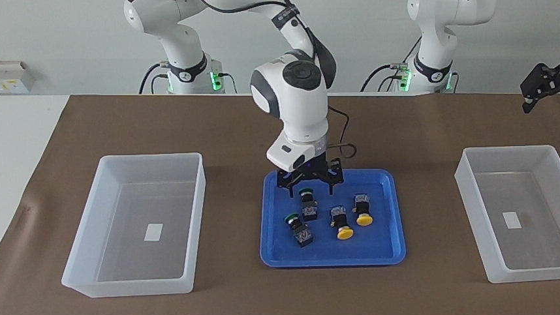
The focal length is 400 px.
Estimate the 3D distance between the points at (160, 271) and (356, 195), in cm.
49.6
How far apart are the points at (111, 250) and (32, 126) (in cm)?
50.2
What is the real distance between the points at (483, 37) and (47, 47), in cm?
198.0
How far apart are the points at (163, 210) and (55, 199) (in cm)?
27.4
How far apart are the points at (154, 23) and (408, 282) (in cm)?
93.7
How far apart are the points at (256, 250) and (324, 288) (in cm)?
17.8
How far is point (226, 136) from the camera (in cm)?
114.1
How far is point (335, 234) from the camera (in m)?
0.959
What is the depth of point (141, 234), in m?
0.953
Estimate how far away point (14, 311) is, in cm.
84.4
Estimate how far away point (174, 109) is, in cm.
120.2
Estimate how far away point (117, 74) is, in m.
1.936
